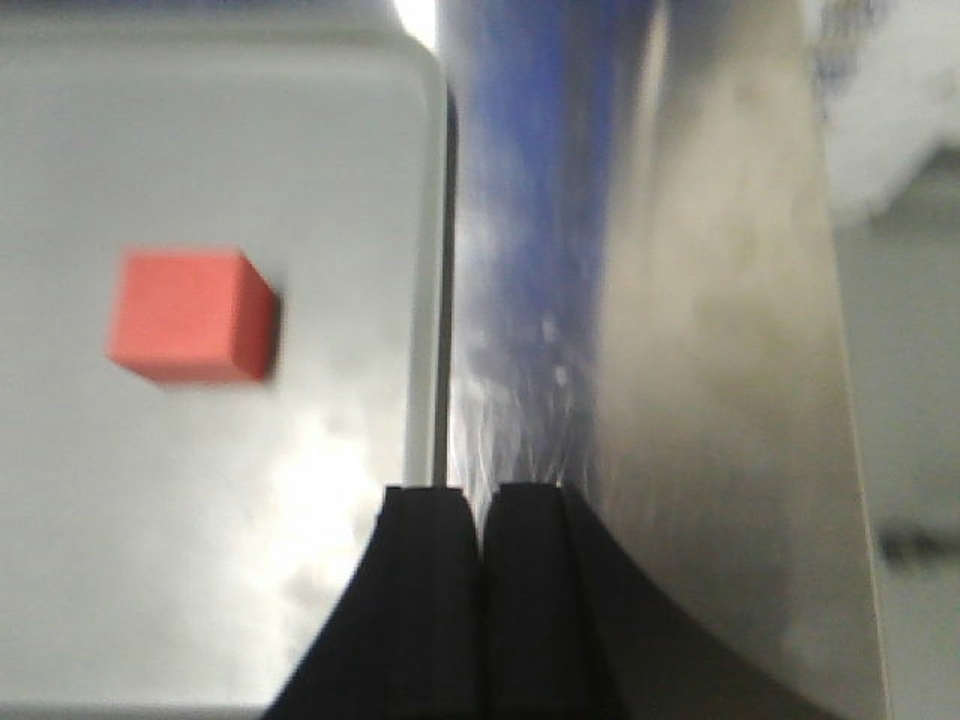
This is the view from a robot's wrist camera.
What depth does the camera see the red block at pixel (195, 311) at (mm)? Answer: The red block at pixel (195, 311) sits about 220 mm away.
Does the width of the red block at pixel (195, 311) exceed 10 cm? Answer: no
